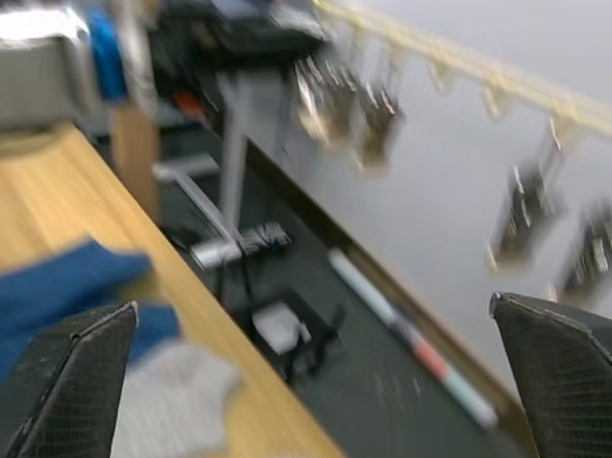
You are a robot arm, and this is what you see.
The depth of point 21,270 is 45.3 centimetres.
The scene depth at point 65,273 is 45.5 centimetres.
Comparing how far point 125,314 and point 32,283 are from the camera, the farther is point 32,283.
As for point 145,262 and point 394,317, the farther away is point 394,317.
Point 156,418 appears at a camera distance of 36.0 centimetres.
